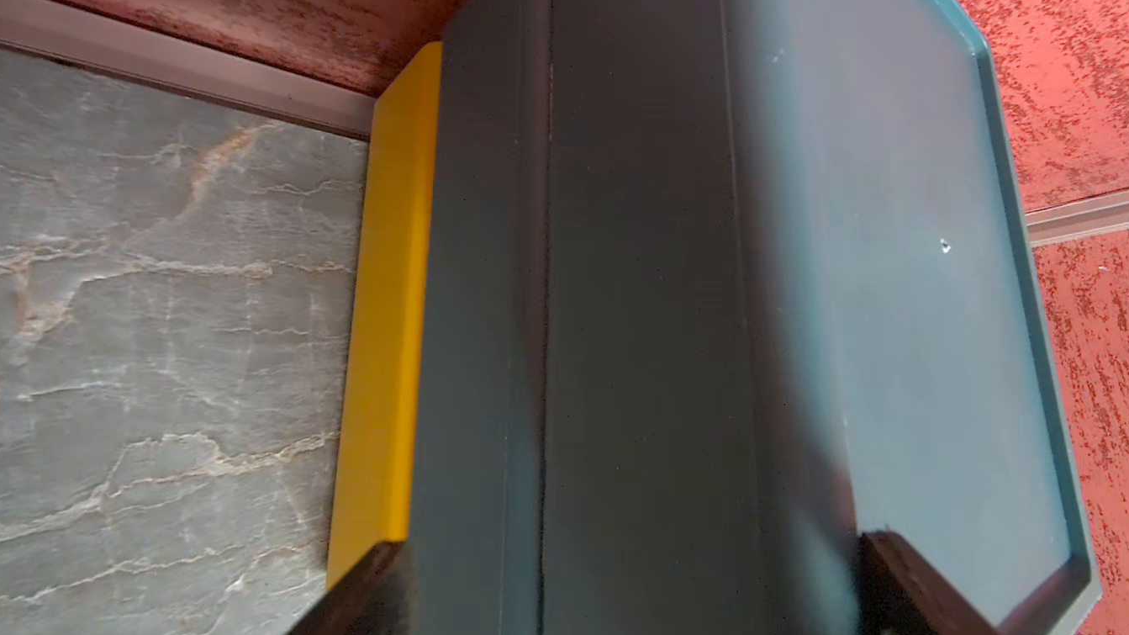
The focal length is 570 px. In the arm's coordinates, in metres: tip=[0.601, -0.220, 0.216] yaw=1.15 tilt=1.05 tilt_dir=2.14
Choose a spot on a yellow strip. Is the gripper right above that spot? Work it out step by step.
Yellow strip: pixel (392, 270)
Spot straight below the gripper: (295, 502)
Error right in the image ≈ 0.005 m
Error up in the image ≈ 0.080 m
Image right, in the arm's axes = (cos(yaw), sin(yaw)) = (cos(1.15), sin(1.15)) = (0.408, 0.913)
Image up, in the arm's axes = (-sin(yaw), cos(yaw)) = (-0.913, 0.408)
Move = error right × image right + error up × image up = 0.005 × (0.408, 0.913) + 0.080 × (-0.913, 0.408) = (-0.071, 0.037) m
Target = tip + move = (0.601, -0.220) + (-0.071, 0.037) = (0.530, -0.183) m
Distance to move = √((-0.071)² + 0.037²) = 0.080 m
Lined up (within 0.02 m)? 0.080 ≥ 0.02, so no
